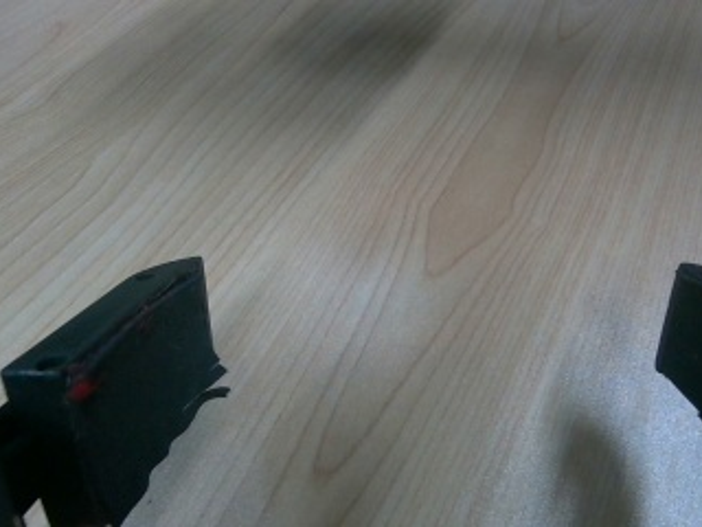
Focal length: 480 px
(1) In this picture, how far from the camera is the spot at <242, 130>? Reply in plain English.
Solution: In this image, the depth of the spot at <242, 130> is roughly 179 mm.
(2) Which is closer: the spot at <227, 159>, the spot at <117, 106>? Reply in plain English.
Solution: Comparing how far the spot at <227, 159> and the spot at <117, 106> are from the camera, the nearer is the spot at <227, 159>.
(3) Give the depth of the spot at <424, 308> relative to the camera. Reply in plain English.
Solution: The spot at <424, 308> sits 127 mm from the camera.
